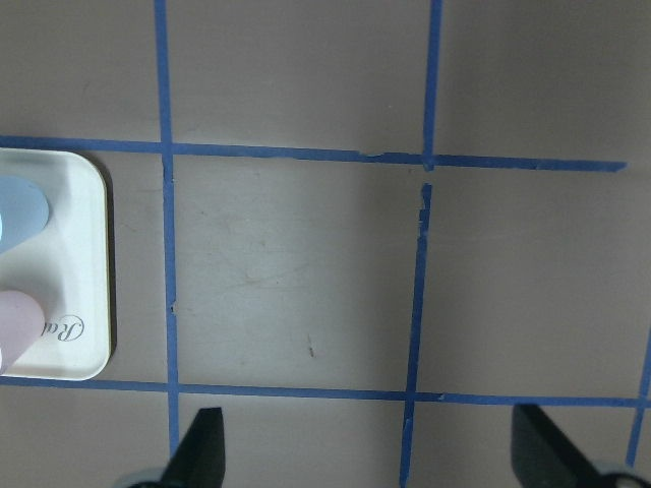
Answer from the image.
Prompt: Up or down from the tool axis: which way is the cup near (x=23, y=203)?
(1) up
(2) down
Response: (1) up

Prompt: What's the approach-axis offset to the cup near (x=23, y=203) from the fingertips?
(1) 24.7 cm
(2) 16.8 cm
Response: (1) 24.7 cm

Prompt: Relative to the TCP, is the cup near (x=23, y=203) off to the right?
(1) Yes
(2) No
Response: (2) No

